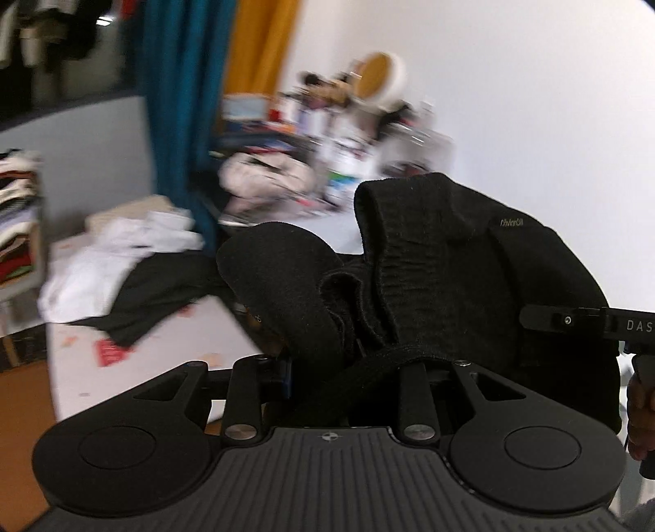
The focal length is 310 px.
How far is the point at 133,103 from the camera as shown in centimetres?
163.0

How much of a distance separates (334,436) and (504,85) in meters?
0.903

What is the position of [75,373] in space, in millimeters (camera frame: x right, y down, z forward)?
(-529, 205, 455)

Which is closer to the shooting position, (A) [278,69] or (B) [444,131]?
(B) [444,131]

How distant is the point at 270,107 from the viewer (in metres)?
1.061

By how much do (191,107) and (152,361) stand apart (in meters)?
0.808

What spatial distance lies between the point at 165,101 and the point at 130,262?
0.552 metres

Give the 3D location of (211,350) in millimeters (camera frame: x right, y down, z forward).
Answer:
(-259, 165, 629)

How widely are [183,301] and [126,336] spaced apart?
0.623 ft

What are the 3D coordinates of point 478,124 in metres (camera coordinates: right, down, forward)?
(0.417, -0.423, 0.712)

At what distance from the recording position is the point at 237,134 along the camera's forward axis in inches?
37.79

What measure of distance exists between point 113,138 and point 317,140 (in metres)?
1.780

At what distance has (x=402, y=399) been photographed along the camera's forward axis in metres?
0.075

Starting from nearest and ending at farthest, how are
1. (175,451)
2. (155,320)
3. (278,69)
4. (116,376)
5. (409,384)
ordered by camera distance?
(175,451)
(409,384)
(116,376)
(155,320)
(278,69)

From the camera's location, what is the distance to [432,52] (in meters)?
0.734

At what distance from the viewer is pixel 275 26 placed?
0.848m

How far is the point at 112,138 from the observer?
5.466 ft

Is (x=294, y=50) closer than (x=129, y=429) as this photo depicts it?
No

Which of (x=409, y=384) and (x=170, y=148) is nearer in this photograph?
(x=409, y=384)

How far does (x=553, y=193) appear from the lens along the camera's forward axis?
23.57 inches

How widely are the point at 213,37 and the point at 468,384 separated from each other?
1.092m

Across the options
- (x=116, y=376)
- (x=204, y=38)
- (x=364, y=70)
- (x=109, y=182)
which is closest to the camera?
(x=116, y=376)

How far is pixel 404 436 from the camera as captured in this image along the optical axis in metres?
0.060
